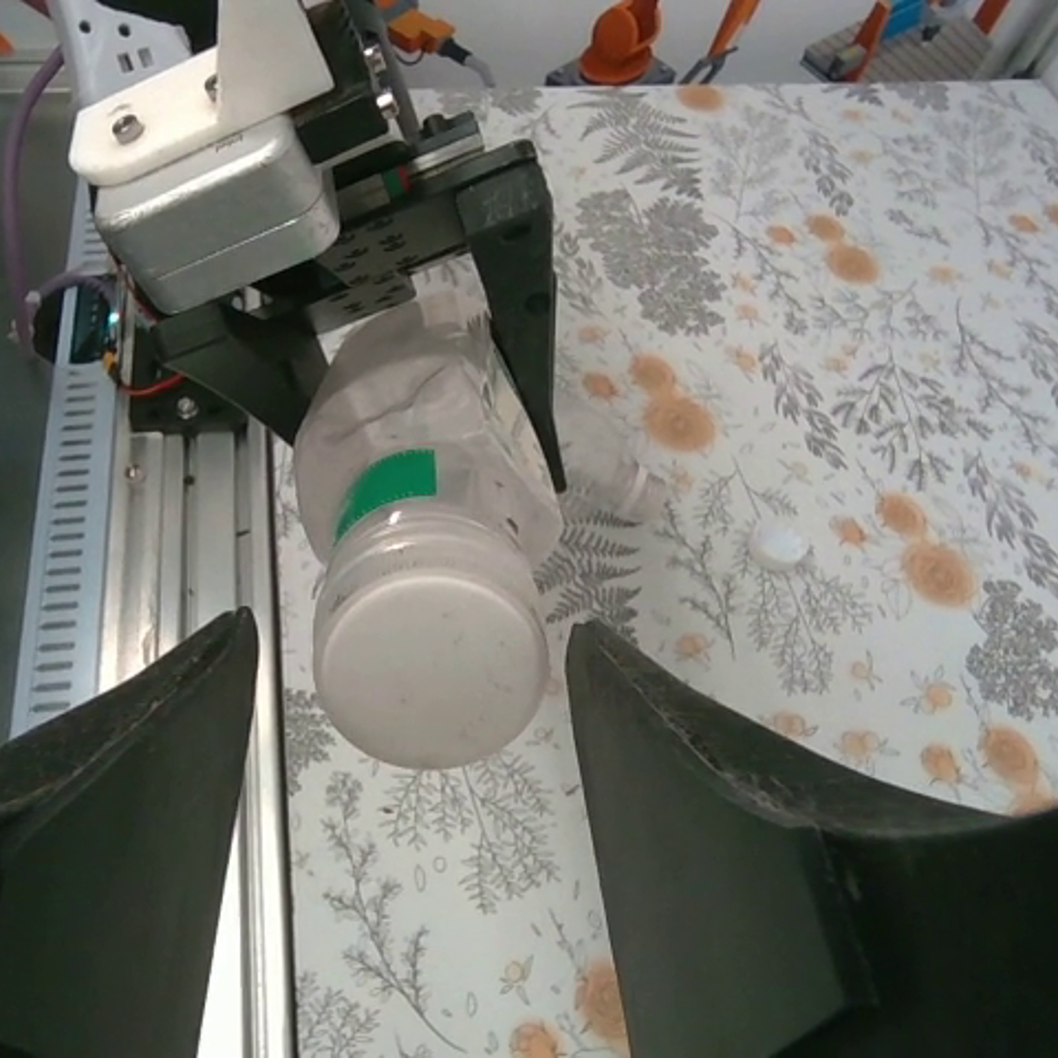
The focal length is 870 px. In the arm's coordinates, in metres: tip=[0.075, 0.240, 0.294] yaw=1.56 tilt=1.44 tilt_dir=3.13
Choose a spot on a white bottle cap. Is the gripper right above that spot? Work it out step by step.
White bottle cap: at (430, 649)
Where the gripper would land: (410, 637)
Gap right in the picture: about 0.003 m
Gap up in the picture: about -0.005 m
Picture right, in the arm's axes = (cos(yaw), sin(yaw)) = (cos(1.56), sin(1.56)) = (0.011, 1.000)
Picture up, in the arm's axes = (-sin(yaw), cos(yaw)) = (-1.000, 0.011)
Move = gap right * picture right + gap up * picture up = 0.003 * (0.011, 1.000) + (-0.005) * (-1.000, 0.011) = (0.005, 0.003) m
New position = tip + move = (0.075, 0.240) + (0.005, 0.003) = (0.080, 0.243) m
Distance to move = sqrt(0.005^2 + 0.003^2) = 0.006 m
Lined up (within 0.02 m)? 0.006 < 0.02, so yes
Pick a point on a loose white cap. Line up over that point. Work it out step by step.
Loose white cap: at (783, 545)
Where the gripper would land: (410, 637)
Gap right in the picture: about 0.224 m
Gap up in the picture: about 0.194 m
Picture right, in the arm's axes = (cos(yaw), sin(yaw)) = (cos(1.56), sin(1.56)) = (0.011, 1.000)
Picture up, in the arm's axes = (-sin(yaw), cos(yaw)) = (-1.000, 0.011)
Move = gap right * picture right + gap up * picture up = 0.224 * (0.011, 1.000) + 0.194 * (-1.000, 0.011) = (-0.192, 0.226) m
New position = tip + move = (0.075, 0.240) + (-0.192, 0.226) = (-0.117, 0.466) m
Distance to move = sqrt((-0.192)^2 + 0.226^2) = 0.297 m
Lined up before the move (within 0.02 m)? 0.297 >= 0.02, so no
